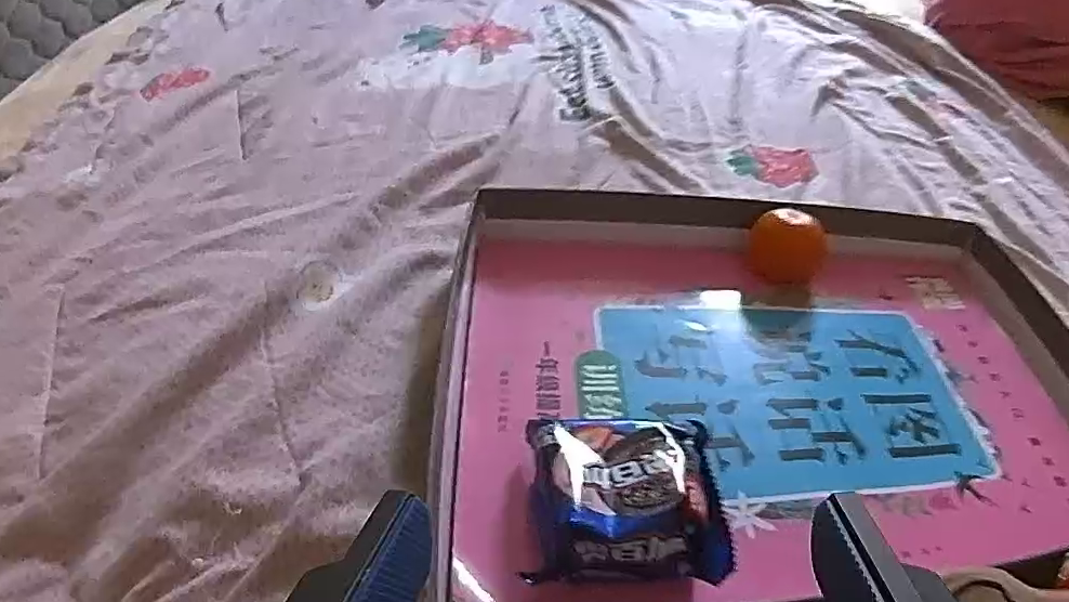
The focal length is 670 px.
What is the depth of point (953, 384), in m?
0.297
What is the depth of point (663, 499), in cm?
19.6
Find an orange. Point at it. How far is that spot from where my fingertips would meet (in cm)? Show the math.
Where the fingertips would meet: at (626, 501), depth ≈ 13.1 cm
Orange: at (786, 241), depth ≈ 33.0 cm
Ahead = object depth - fingertip depth = 33.0 - 13.1 = 19.9 cm
Right of the fingertips ≈ 8.0 cm
Down from the fingertips ≈ -7.8 cm
Straight-line distance = √(ahead² + right² + down²) = √(19.9² + 8.0² + (-7.8)²) = 22.8 cm
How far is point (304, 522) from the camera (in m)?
0.202
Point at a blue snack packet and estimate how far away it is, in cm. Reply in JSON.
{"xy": [623, 495], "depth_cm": 19.9}
